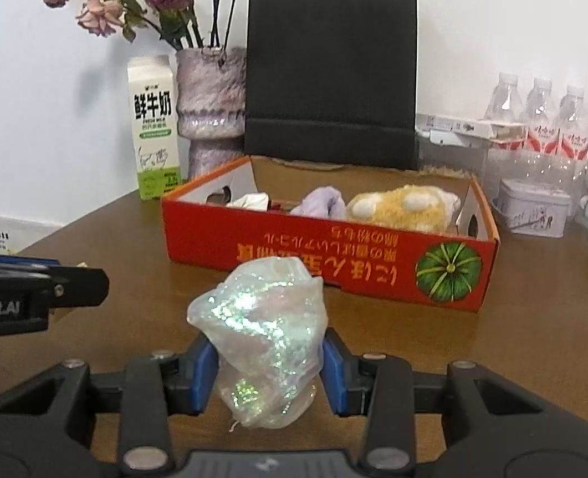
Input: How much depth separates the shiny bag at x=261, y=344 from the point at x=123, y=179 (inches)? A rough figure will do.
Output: 29
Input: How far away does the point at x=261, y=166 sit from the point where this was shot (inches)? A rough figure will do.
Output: 24
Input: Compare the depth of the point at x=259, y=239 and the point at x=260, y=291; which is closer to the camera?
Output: point at x=260, y=291
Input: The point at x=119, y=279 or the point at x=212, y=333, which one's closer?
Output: point at x=212, y=333
